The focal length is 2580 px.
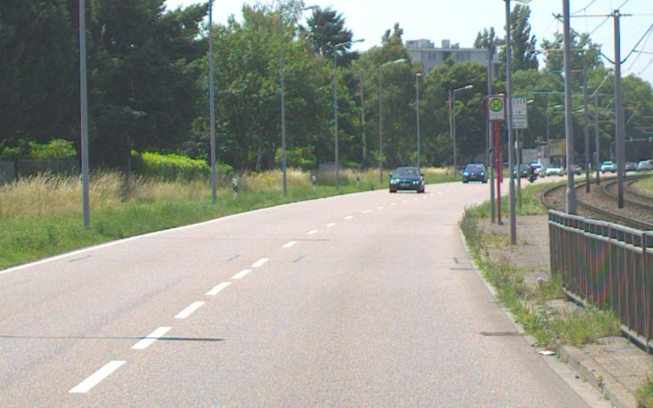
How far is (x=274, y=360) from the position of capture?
63.4ft

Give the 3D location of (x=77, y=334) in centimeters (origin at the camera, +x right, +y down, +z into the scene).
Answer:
(-213, 111, 2207)

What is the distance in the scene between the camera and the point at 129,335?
22.0 metres

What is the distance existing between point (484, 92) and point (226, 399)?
5842cm

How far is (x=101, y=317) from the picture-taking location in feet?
80.1

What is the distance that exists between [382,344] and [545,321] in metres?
3.59

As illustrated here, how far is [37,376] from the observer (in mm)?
17859

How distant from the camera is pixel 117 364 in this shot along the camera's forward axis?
18.6 meters

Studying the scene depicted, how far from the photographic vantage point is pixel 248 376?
17.9m

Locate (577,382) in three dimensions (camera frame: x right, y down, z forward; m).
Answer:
(1.71, 1.21, 17.52)

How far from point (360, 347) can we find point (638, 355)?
2675mm

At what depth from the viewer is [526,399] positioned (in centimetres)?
1627

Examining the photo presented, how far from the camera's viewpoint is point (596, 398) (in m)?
16.4

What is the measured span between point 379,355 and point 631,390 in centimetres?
343

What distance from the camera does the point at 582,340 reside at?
69.7 ft

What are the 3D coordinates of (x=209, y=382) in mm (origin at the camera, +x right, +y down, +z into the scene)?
(-786, 1194, 17310)

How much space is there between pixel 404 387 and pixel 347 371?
39.8 inches
